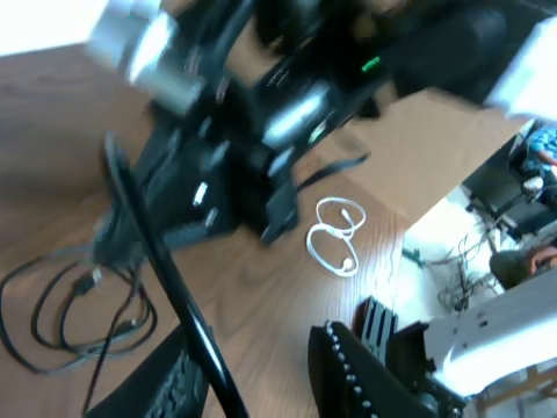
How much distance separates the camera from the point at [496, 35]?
It's 19.7 cm away.
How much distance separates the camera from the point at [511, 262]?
It's 193.3 cm away.
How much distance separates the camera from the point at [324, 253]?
It's 69.4 cm away.
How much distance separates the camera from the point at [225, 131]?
It's 20.8 cm away.
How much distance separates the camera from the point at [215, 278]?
It's 53.0 cm away.
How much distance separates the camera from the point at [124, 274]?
It's 46.1 cm away.
